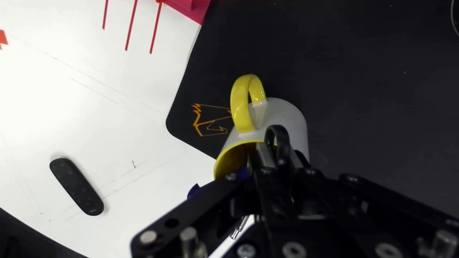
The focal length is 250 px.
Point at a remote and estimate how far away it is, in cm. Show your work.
Pixel: (69, 176)
Edge pixels: (56, 159), (98, 214)
Size in the image = sqrt((98 - 56)**2 + (214 - 159)**2) = 69 px
Physical size ~ 11.7 cm
Depth = focal length * physical size / size in the image = 250 * 11.7 / 69 = 42.4 cm
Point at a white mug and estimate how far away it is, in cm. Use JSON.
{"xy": [270, 111], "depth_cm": 23.8}
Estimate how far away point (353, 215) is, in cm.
8.5
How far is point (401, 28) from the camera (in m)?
0.218
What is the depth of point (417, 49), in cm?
22.2
